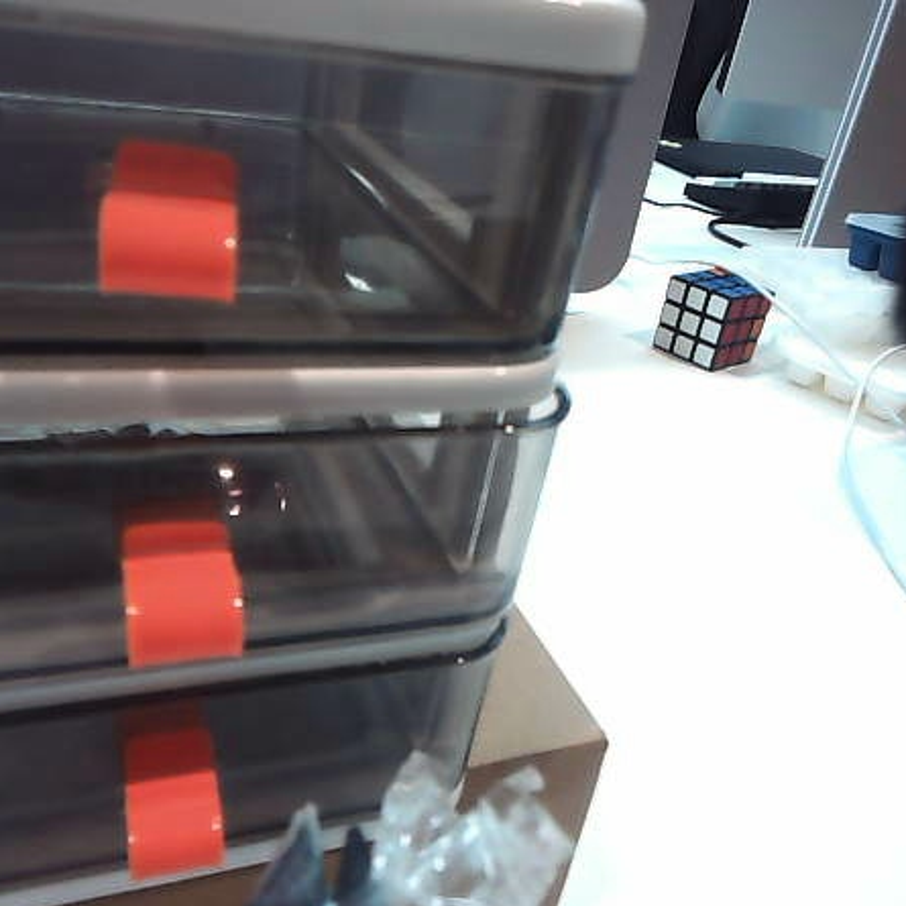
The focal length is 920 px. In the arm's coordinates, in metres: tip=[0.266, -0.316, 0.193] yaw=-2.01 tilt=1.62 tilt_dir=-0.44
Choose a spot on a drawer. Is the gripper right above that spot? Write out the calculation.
Drawer: at (161, 469)
Where the gripper would land: below the image
Gap right in the image ≈ -0.033 m
Gap up in the image ≈ 0.062 m
Image right, in the arm's axes = (cos(yaw), sin(yaw)) = (cos(-2.01), sin(-2.01)) = (-0.425, -0.905)
Image up, in the arm's axes = (-sin(yaw), cos(yaw)) = (0.905, -0.425)
Move = gap right × image right + gap up × image up = -0.033 × (-0.425, -0.905) + 0.062 × (0.905, -0.425) = (0.070, 0.004) m
New position = tip + move = (0.266, -0.316) + (0.070, 0.004) = (0.336, -0.312) m
Length of the move = √(0.070² + 0.004²) = 0.070 m
Lined up (within 0.02 m)? 0.070 ≥ 0.02, so no
